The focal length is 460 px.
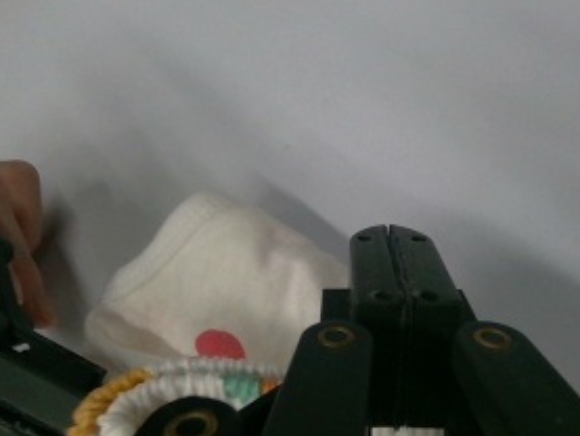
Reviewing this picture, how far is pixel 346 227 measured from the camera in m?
0.141

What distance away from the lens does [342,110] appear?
0.157m

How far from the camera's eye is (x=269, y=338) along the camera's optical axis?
0.357 ft

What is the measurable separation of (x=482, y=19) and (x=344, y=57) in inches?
1.90

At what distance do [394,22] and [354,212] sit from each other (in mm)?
71

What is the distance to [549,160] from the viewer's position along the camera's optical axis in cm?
11.7

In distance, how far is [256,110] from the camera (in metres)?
0.176

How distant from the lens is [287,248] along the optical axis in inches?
4.86

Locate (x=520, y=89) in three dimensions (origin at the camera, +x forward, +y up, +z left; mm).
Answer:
(128, 38, -68)

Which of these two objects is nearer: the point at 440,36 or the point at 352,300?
the point at 352,300

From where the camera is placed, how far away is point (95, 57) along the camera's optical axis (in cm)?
24.0

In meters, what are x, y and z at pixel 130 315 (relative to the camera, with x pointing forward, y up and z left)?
(0.132, -0.027, 0.044)

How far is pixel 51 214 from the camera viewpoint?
0.710 feet

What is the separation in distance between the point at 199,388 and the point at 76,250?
13.0 cm

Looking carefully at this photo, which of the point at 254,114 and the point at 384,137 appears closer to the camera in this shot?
the point at 384,137

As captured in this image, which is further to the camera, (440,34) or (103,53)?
(103,53)

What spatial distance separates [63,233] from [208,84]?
0.090 m

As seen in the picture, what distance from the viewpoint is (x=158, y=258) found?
131 millimetres

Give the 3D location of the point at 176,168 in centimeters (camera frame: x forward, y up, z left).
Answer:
(18.5, 1.9, 4.4)

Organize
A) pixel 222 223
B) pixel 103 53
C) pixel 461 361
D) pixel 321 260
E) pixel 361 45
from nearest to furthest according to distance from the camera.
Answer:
pixel 461 361
pixel 321 260
pixel 222 223
pixel 361 45
pixel 103 53

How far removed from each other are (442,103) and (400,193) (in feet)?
0.105

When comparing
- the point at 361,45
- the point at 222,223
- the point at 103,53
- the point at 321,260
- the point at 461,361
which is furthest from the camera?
the point at 103,53

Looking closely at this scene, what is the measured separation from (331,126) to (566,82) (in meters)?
0.073
